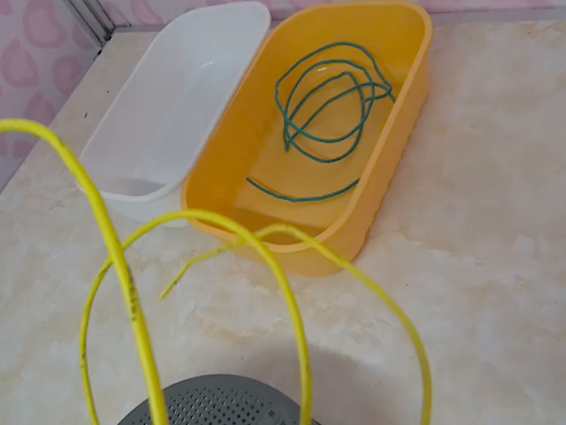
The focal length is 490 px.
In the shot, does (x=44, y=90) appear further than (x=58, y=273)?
Yes

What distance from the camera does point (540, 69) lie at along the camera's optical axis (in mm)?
428

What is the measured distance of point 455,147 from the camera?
0.418m

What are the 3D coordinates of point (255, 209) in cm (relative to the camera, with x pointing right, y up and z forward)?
(-2.7, 0.1, 45.9)

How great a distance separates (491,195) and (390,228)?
0.258 ft

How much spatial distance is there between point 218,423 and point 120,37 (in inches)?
24.99

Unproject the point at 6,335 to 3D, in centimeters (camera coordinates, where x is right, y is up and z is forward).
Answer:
(-30.1, -12.6, 50.5)

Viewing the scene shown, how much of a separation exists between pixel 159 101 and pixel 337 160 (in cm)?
25.4

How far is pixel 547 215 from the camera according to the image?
35.6cm

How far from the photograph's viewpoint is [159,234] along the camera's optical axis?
19.57 inches

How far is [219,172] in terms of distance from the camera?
1.481ft

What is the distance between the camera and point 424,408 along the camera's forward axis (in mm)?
314

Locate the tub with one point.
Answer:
(410, 118)

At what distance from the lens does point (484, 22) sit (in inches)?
19.06

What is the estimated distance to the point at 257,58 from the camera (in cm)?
47.6

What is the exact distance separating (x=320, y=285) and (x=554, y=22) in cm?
30.0

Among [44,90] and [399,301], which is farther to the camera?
[44,90]

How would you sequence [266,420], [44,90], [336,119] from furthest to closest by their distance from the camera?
1. [44,90]
2. [336,119]
3. [266,420]
